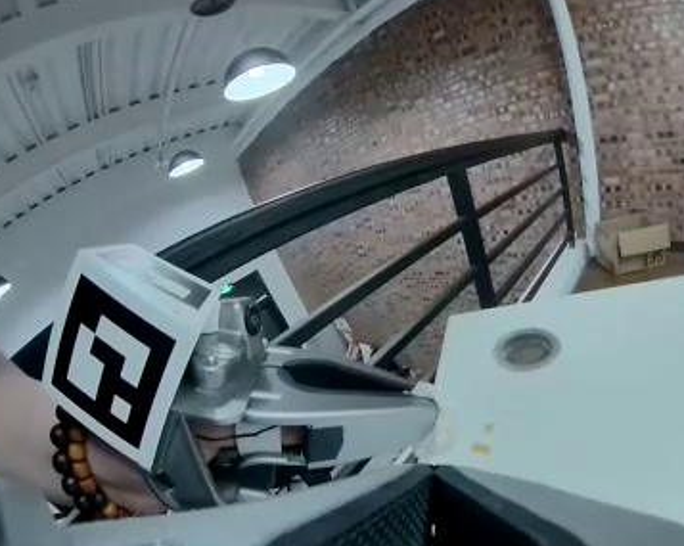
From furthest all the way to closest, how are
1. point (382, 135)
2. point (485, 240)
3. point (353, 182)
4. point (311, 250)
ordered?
point (311, 250), point (382, 135), point (485, 240), point (353, 182)

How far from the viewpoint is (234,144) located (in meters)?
5.040

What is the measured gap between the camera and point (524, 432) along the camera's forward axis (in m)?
0.159

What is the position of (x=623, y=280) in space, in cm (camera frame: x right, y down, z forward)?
(169.1, -2.2, 123.5)

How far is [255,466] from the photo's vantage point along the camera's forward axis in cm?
12.8

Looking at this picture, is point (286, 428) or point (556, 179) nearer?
point (286, 428)

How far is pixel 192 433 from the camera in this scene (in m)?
0.108

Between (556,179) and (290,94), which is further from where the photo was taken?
(290,94)

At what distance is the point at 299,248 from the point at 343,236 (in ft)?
4.199

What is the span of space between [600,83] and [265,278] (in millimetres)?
5662

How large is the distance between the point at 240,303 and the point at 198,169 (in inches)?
225.37

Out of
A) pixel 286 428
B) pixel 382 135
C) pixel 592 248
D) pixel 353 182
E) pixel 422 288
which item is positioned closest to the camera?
pixel 286 428

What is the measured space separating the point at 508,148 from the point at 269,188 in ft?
14.639

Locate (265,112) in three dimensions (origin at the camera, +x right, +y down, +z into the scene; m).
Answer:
(-1.138, -2.214, 4.020)

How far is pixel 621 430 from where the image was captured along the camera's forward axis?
0.371ft

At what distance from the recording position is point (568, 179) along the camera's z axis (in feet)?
5.591

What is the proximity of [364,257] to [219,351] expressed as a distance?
383.5 centimetres

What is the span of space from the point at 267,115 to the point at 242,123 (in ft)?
4.255

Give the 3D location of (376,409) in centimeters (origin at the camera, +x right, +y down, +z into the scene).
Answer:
(1.4, 6.7, 13.3)

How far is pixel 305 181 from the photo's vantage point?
163.36 inches

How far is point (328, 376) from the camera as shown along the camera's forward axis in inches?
7.17

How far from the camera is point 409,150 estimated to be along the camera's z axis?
2.712 meters

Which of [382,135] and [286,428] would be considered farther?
[382,135]
